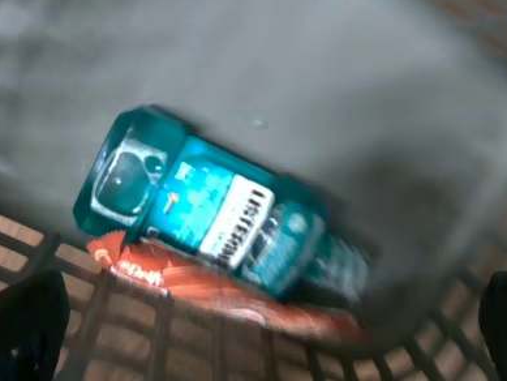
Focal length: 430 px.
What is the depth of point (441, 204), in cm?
30.1
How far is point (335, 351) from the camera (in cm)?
28.5
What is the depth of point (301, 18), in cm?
25.7
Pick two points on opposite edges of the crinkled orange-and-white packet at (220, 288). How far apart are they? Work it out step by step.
Real span ≈ 18.7 cm
Edge pixels: (89, 244), (360, 336)
Span in the image = √((360 − 89)² + (336 − 244)²) = 286 px
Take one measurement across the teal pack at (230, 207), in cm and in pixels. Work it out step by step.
Real span ≈ 17.7 cm
Edge pixels: (95, 161), (356, 250)
Span in the image = √((356 − 95)² + (250 − 161)²) = 276 px
